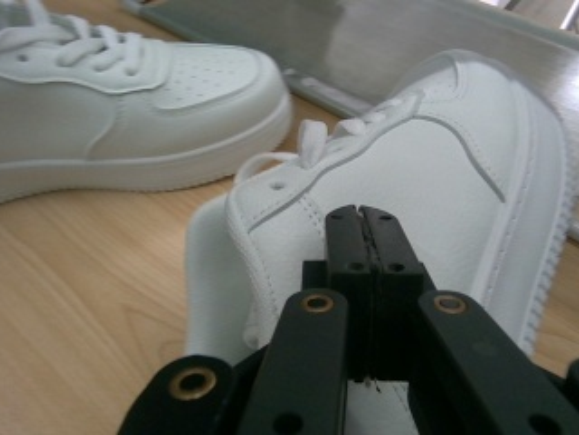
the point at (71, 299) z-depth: 21.9 centimetres
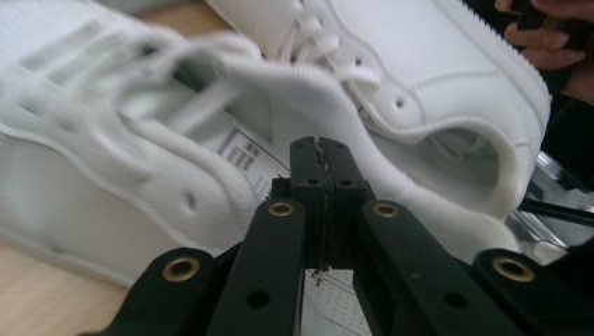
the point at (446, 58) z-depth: 16.4 centimetres
